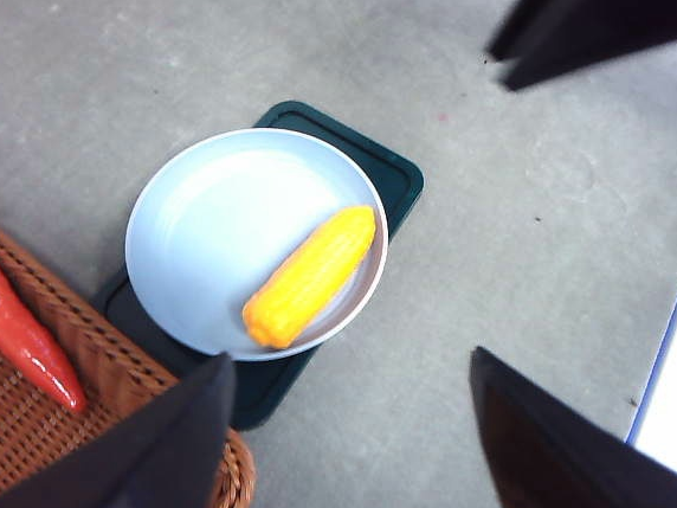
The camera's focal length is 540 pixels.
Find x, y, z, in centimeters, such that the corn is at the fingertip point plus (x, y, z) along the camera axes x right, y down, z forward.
-3.8, 0.7, 27.3
